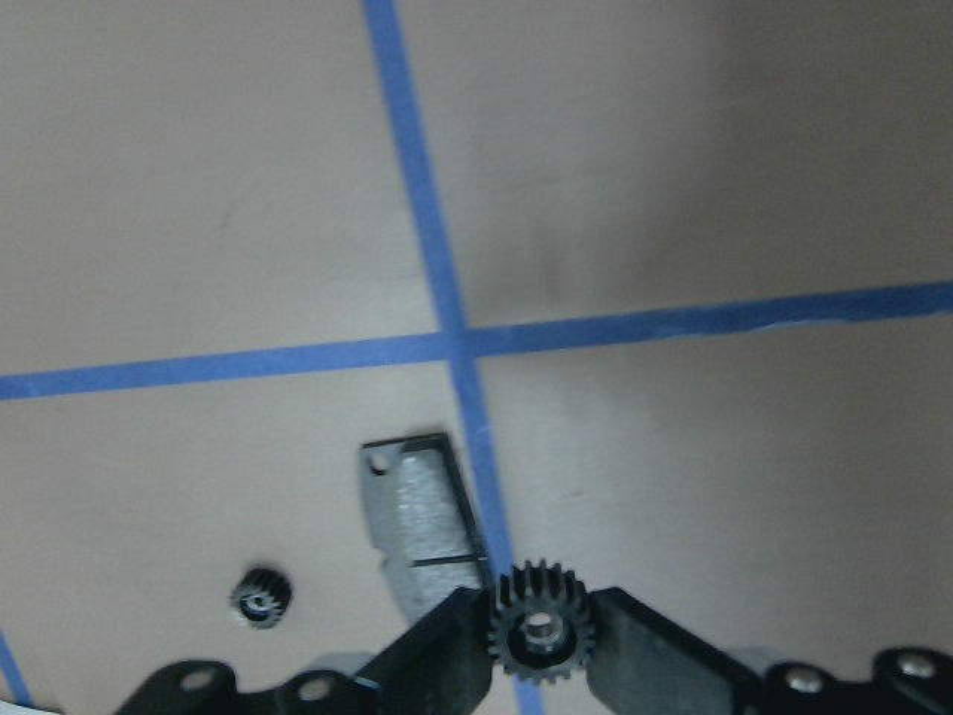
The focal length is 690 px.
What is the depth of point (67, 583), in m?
0.30
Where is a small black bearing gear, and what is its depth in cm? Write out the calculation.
Pixel: (541, 618)
Edges: (490, 619), (593, 623)
Size in pixels = sqrt((593 - 490)^2 + (623 - 619)^2) = 103 px
Actual size: about 2.0 cm
Distance = focal length * actual size / size in pixels = 690 * 2.0 / 103 = 13.4 cm
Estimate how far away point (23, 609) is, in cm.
30.7
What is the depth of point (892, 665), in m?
0.10
